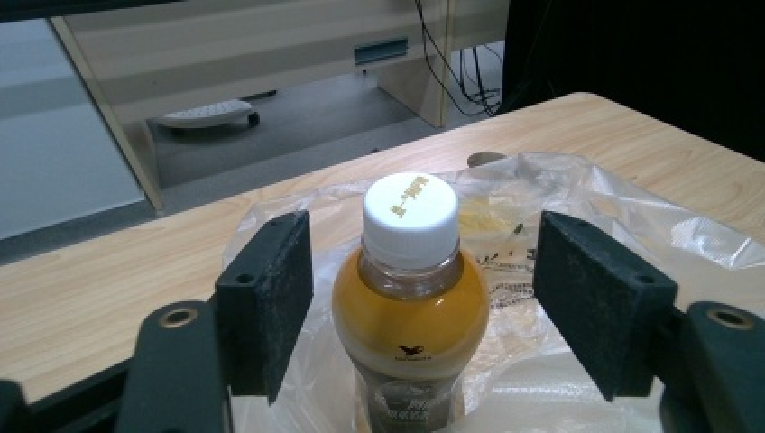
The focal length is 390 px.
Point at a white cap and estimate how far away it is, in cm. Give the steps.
Position in the image: (410, 199)
Opposite edges: (410, 174), (410, 269)
Size in the image = 269 - 174 = 95 px
Real size: about 3.1 cm
Depth = focal length * real size / size in the image = 390 * 3.1 / 95 = 12.7 cm
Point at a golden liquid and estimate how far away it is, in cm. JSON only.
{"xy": [412, 338], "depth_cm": 12.6}
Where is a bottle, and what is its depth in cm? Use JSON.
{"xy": [410, 293], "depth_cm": 12.6}
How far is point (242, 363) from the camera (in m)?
0.073
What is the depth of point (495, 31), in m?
1.603
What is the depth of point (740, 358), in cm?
5.5
